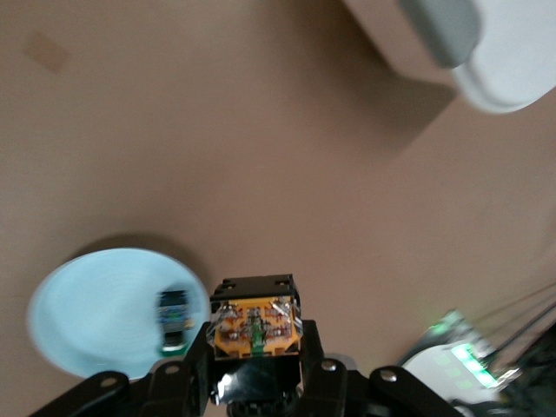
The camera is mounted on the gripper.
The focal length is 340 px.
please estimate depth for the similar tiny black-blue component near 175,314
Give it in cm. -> It's roughly 39.0 centimetres from the lens.
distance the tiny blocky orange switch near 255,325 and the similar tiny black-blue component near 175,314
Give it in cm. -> My estimate is 28.5 centimetres.
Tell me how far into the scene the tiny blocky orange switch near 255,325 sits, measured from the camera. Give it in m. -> Its depth is about 0.139 metres.
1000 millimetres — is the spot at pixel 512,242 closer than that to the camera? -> Yes.
